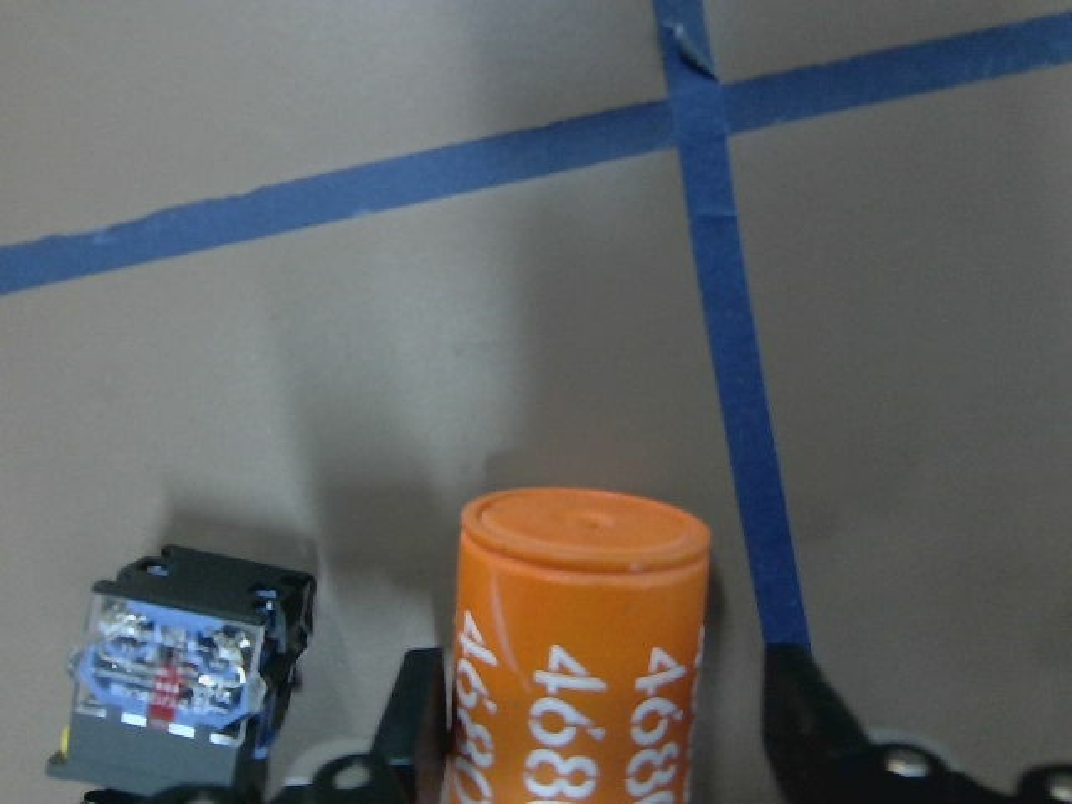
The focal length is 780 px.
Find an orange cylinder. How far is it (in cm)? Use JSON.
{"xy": [582, 585], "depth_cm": 12.2}
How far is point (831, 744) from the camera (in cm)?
10.9
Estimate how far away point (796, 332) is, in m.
0.162
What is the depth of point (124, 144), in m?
0.159
